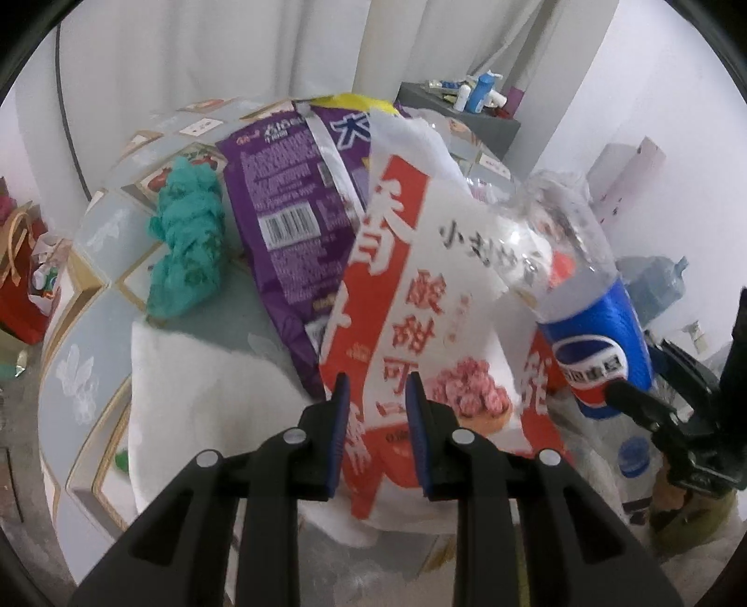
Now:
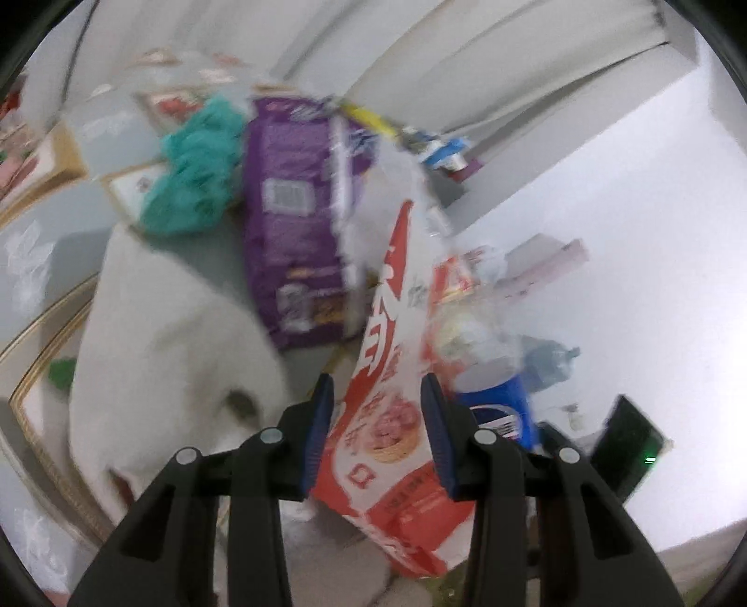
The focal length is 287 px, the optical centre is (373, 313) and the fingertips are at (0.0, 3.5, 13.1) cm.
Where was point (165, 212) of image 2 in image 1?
[163, 297]
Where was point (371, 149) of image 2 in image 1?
[362, 128]
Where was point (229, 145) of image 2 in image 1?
[201, 204]
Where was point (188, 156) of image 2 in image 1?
[172, 231]
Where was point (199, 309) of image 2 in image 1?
[217, 376]
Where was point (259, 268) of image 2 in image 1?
[283, 311]
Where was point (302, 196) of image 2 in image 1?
[308, 215]
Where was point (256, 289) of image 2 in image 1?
[284, 334]
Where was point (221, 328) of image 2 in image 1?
[243, 387]
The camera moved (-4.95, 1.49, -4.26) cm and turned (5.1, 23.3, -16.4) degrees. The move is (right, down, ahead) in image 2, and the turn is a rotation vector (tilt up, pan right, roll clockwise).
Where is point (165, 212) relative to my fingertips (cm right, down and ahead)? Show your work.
Match in image 1: (163, 297)
Lens distortion: significant, but it mostly cancels in the depth
Corrected for the turn = (163, 297) rotated by (-5.1, -23.3, 16.4) degrees = (-84, 207)
Parallax in x = -84 − 165 = -249 px
Pixels from centre = -84 − 373 = -457 px
Depth = (focal length × move right − pixels from centre × move ahead) / parallax = (287 × (-4.95) − (-457) × (-4.26)) / (-249) = (-1420.65 − 1946.82) / (-249) = -3367.47 / (-249) = 13.5 cm
Right of the camera ≈ -12.9 cm
Down from the camera ≈ -6.3 cm
Offset = (right, down, depth) − fingertips = (-12.9, -6.3, 13.5) − (0.0, 3.5, 13.1) = (-12.9, -9.8, 0.4) cm
If I closed now, would that point be between the fingertips? no
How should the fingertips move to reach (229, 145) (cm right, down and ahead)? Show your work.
Match in image 1: (201, 204)
Lens distortion: significant, but it mostly cancels in the depth
Corrected for the turn = (201, 204) rotated by (-5.1, -23.3, 16.4) degrees = (52, 116)
Parallax in x = 52 − 229 = -177 px
Pixels from centre = 52 − 373 = -321 px
Depth = (focal length × move right − pixels from centre × move ahead) / parallax = (287 × (-4.95) − (-321) × (-4.26)) / (-177) = (-1420.65 − 1367.46) / (-177) = -2788.11 / (-177) = 15.8 cm
Right of the camera ≈ -10.2 cm
Down from the camera ≈ -11.9 cm
Offset = (right, down, depth) − fingertips = (-10.2, -11.9, 15.8) − (0.0, 3.5, 13.1) = (-10.2, -15.4, 2.7) cm
If I closed now, would that point be between the fingertips? no
